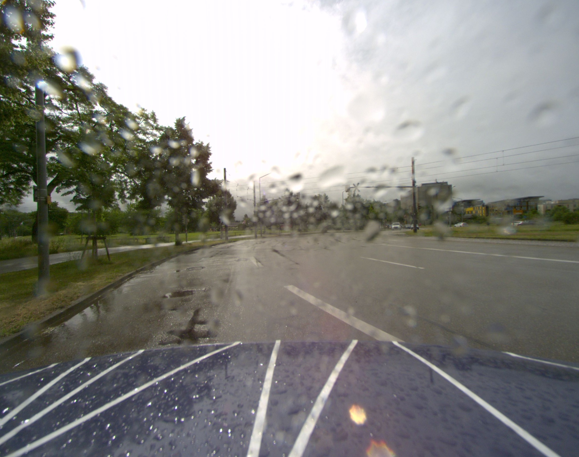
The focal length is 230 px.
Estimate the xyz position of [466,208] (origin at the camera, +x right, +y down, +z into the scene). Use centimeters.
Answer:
(6075, -712, 8151)

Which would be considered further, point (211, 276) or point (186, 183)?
point (186, 183)

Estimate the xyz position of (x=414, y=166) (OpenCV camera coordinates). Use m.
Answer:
(14.05, -7.05, 26.48)

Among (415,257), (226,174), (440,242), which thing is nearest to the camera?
(415,257)

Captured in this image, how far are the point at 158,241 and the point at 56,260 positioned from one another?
14.4 metres

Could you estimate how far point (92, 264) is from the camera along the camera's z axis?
30.4 feet

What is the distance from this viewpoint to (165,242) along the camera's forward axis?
1080 inches

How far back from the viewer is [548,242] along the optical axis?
485 inches

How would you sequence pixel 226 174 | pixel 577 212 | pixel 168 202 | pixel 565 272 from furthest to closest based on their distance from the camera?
pixel 577 212 > pixel 226 174 > pixel 168 202 > pixel 565 272

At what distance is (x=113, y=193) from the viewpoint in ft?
30.0

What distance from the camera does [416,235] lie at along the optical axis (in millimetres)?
22857

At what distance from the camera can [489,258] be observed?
914 centimetres

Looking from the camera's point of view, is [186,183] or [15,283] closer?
[15,283]

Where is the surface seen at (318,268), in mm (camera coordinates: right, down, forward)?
(1039, 1494, 8615)

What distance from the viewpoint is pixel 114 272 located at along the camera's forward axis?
8.43 metres

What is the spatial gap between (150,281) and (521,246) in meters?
16.6

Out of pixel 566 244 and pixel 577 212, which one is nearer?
pixel 566 244

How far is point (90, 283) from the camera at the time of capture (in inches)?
264

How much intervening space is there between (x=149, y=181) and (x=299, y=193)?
19.0m

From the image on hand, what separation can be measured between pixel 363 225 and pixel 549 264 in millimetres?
67274

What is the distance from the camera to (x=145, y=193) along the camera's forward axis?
1767 cm

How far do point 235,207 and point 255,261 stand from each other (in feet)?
113

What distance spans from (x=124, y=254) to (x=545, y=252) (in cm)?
2191
